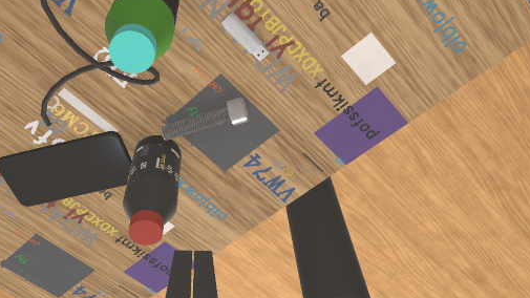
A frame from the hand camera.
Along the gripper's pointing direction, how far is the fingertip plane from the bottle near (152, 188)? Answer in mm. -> 238 millimetres
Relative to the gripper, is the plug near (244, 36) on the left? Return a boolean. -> false
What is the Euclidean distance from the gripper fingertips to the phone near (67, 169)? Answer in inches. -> 15.5 inches
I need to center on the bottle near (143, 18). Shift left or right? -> left
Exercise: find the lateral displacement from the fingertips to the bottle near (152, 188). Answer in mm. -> 46 millimetres left
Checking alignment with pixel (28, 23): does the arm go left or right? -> left
